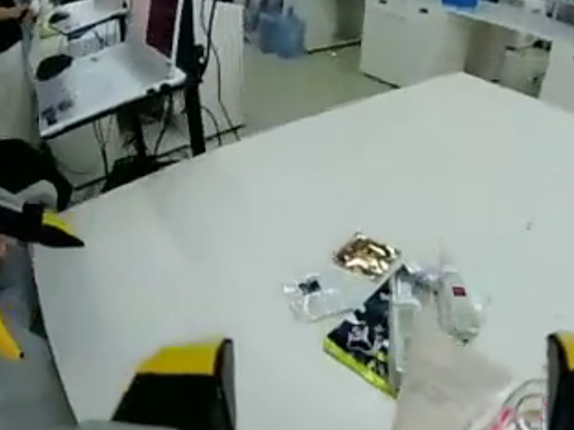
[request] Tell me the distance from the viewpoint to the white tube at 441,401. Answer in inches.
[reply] Looks like 6.9 in.
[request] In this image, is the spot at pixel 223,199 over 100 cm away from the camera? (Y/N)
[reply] N
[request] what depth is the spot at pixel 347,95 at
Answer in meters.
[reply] Roughly 2.793 m.
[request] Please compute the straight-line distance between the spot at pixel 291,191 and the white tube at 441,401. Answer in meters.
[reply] 0.433 m or so.
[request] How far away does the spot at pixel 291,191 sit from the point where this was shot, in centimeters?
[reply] 58.3 cm or so.
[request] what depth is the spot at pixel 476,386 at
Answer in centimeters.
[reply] I'd estimate 15.7 cm.
